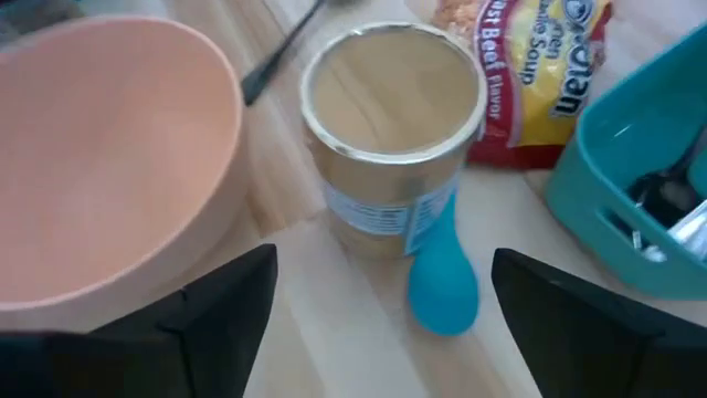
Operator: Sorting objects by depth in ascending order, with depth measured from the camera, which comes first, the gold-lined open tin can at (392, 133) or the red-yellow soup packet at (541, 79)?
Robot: the gold-lined open tin can
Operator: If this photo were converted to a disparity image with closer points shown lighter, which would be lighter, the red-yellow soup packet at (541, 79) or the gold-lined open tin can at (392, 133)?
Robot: the gold-lined open tin can
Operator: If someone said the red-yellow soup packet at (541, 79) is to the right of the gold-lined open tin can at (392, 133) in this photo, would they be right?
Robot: yes
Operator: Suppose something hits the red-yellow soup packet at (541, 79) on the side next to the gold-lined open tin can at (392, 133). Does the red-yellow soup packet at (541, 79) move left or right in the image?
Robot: right
